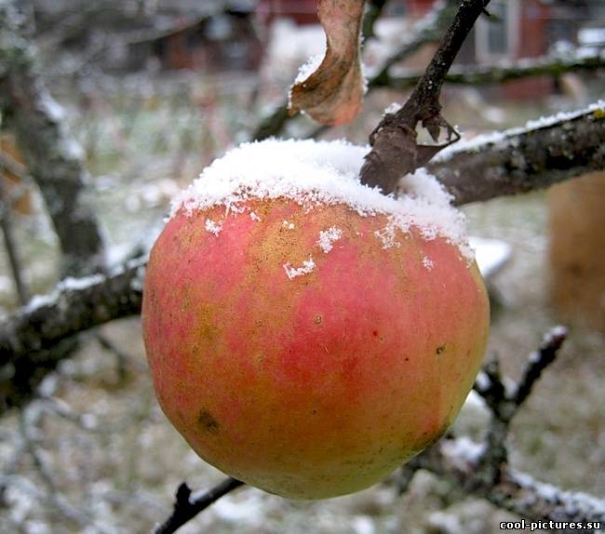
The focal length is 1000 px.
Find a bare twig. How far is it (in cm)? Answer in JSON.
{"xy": [539, 363], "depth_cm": 25.6}
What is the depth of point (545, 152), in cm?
22.3
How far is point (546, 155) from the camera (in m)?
0.223
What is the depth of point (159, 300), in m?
0.185
